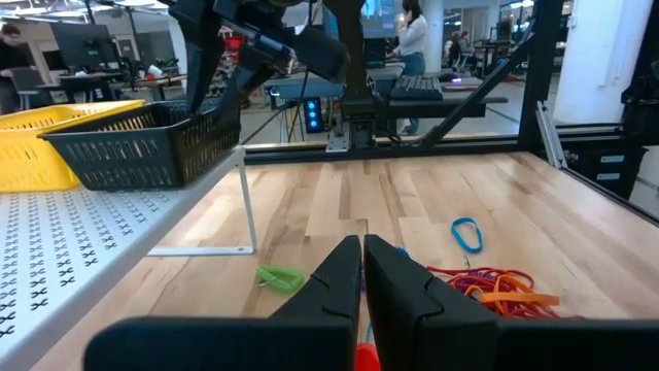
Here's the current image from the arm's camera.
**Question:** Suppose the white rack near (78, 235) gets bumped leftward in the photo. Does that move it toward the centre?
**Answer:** No.

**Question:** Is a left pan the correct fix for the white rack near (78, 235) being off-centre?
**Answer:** Yes.

